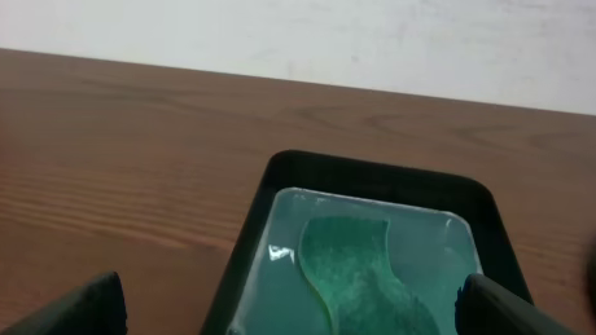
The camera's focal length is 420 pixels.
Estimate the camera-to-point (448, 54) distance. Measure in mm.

About 564 millimetres

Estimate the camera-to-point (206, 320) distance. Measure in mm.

About 238 millimetres

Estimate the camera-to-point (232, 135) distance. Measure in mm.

About 471 millimetres

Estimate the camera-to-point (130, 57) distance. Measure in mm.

About 613 millimetres

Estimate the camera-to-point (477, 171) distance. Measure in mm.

About 450 millimetres

